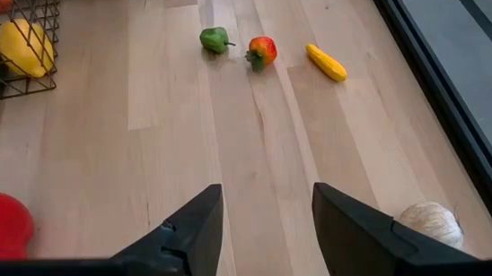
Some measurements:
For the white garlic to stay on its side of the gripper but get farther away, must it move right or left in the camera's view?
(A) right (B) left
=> (A)
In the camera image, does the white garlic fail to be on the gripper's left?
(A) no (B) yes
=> (B)
